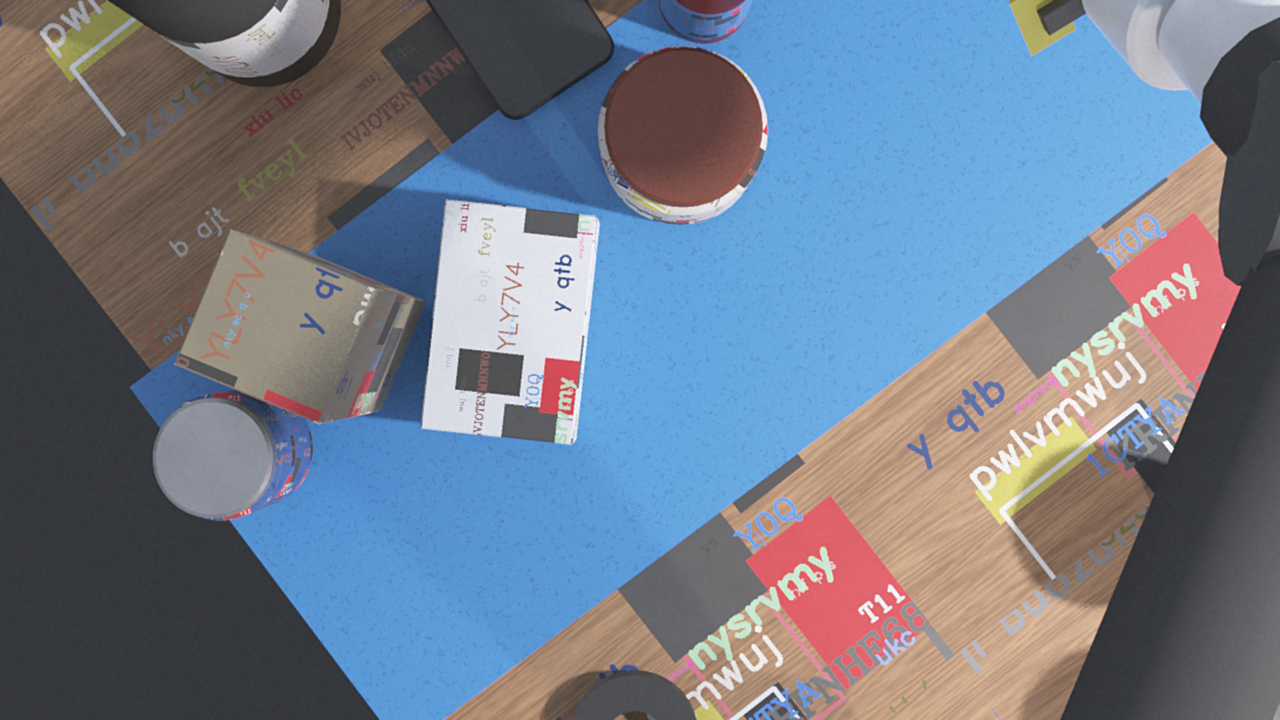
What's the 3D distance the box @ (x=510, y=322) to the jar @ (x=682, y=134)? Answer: about 13.4 centimeters
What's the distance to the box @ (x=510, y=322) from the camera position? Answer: about 103.1 centimeters
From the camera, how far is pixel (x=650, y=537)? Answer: about 109.8 centimeters
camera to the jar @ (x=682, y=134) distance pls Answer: about 99.6 centimeters
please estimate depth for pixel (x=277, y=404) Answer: about 88.5 centimeters
